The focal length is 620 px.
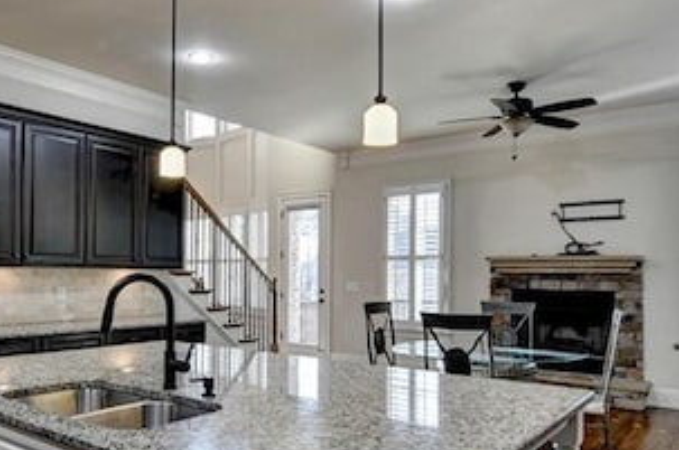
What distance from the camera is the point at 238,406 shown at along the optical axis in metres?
1.74

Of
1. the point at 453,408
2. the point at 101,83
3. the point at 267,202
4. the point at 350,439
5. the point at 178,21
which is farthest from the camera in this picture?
the point at 267,202

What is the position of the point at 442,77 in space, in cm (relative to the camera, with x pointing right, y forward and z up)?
(82, 531, 118)

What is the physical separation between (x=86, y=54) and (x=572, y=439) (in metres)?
4.21

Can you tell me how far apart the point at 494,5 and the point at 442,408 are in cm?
291

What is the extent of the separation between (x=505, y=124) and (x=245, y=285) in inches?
122

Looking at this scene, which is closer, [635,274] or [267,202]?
[635,274]

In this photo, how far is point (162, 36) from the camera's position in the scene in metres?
4.33

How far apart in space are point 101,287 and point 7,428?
146 inches

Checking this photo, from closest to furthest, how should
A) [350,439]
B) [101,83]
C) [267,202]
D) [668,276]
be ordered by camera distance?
[350,439] < [101,83] < [668,276] < [267,202]

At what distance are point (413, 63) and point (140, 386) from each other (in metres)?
3.64

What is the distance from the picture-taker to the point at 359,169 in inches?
325

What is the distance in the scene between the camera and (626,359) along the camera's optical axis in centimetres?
622

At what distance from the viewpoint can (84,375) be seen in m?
2.20

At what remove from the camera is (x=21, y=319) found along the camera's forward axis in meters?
4.58

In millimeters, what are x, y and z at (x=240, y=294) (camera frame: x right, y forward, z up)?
(-1130, 6931, -804)

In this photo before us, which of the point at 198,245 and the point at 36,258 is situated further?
the point at 198,245

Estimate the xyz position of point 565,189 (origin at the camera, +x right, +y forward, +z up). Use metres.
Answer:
(2.33, 6.77, 0.34)

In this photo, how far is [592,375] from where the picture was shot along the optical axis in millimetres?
5961

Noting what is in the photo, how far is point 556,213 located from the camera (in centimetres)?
677

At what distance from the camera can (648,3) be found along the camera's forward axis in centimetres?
397

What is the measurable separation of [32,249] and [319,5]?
260 cm

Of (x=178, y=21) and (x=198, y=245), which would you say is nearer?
(x=178, y=21)
